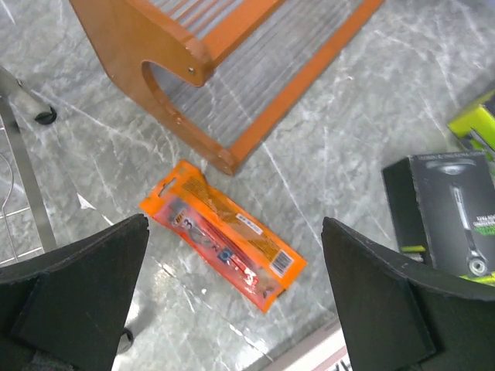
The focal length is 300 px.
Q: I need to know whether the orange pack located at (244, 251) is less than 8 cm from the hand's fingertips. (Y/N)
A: N
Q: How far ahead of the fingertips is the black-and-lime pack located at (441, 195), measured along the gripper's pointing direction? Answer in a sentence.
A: Along the tool axis, the black-and-lime pack located at (441, 195) sits beyond the tool tip by 12.0 cm.
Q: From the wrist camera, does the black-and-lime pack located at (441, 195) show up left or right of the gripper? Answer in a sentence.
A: Horizontally, the black-and-lime pack located at (441, 195) is offset from the gripper to the right.
